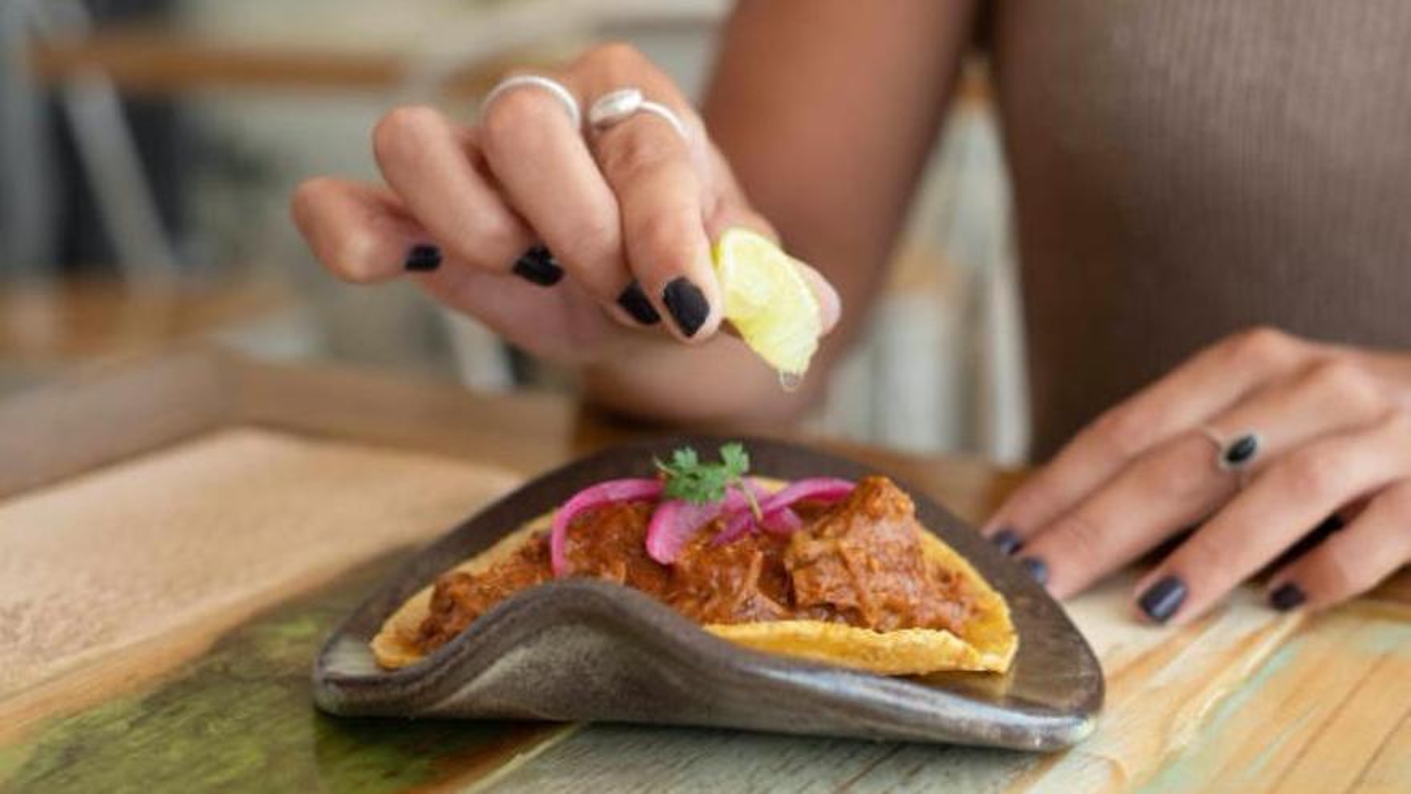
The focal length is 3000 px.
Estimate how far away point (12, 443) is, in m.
0.866
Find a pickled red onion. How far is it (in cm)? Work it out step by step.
Pixel: (589, 504)
Edge pixels: (549, 544), (653, 478)
Apparent size = √((653 - 549)² + (544 - 478)²) = 123 px
True size ≈ 2.8 cm
Distance = focal length · true size / apparent size = 3000 · 2.8 / 123 = 68.3 cm
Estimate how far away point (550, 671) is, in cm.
60.7
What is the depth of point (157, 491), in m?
0.820
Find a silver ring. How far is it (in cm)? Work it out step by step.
Pixel: (630, 108)
Edge pixels: (589, 106), (685, 122)
Apparent size = √((685 - 589)² + (122 - 106)²) = 97 px
True size ≈ 2.5 cm
Distance = focal length · true size / apparent size = 3000 · 2.5 / 97 = 77.3 cm
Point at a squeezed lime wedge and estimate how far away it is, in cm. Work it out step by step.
Pixel: (768, 302)
Edge pixels: (731, 230), (804, 372)
Apparent size = √((804 - 731)² + (372 - 230)²) = 160 px
True size ≈ 3.6 cm
Distance = focal length · true size / apparent size = 3000 · 3.6 / 160 = 67.5 cm
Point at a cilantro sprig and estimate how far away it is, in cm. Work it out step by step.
Pixel: (707, 475)
Edge pixels: (658, 469), (743, 478)
Apparent size = √((743 - 658)² + (478 - 469)²) = 85 px
True size ≈ 1.9 cm
Distance = focal length · true size / apparent size = 3000 · 1.9 / 85 = 67.1 cm
